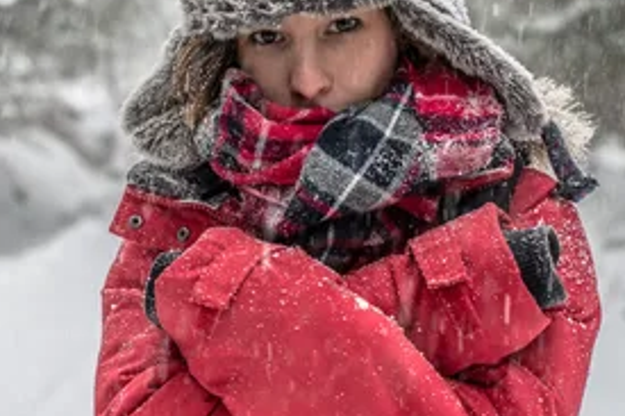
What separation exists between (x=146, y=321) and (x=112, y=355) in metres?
0.07

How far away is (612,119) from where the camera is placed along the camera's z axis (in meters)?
14.2

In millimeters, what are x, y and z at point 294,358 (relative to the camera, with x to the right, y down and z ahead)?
(-24, 191, 1349)

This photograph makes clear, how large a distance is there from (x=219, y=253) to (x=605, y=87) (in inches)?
424

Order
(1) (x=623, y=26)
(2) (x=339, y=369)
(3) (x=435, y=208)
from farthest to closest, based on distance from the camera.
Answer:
(1) (x=623, y=26) > (3) (x=435, y=208) > (2) (x=339, y=369)

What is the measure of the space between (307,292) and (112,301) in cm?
44

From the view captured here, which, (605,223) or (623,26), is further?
(605,223)

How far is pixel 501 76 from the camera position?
1622 millimetres

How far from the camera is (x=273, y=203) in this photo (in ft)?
5.13

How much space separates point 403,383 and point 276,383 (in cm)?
16

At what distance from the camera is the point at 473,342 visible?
4.61 ft

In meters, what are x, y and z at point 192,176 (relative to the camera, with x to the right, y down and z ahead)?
(-0.19, -0.05, 1.68)

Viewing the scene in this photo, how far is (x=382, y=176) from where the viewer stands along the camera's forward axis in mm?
1474

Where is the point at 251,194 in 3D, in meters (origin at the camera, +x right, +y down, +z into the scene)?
(-0.09, -0.02, 1.60)

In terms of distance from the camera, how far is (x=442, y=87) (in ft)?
5.25

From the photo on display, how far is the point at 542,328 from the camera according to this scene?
142cm

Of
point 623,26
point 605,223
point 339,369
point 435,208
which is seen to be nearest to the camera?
point 339,369

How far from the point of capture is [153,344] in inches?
59.4

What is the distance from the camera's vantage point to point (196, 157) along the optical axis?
1677mm

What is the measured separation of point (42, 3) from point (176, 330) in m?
14.8

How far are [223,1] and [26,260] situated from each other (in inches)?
425

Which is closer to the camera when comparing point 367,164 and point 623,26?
point 367,164
